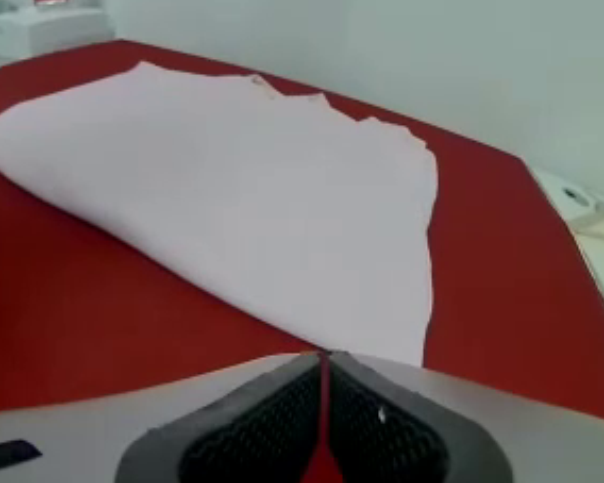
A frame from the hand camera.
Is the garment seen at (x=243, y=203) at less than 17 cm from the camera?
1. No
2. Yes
1
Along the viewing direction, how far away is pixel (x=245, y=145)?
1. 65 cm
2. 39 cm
2
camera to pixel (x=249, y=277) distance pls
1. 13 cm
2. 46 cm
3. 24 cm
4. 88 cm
3
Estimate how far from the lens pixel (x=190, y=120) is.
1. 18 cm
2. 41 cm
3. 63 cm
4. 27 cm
2
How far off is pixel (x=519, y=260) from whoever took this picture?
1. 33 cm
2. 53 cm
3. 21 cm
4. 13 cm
1
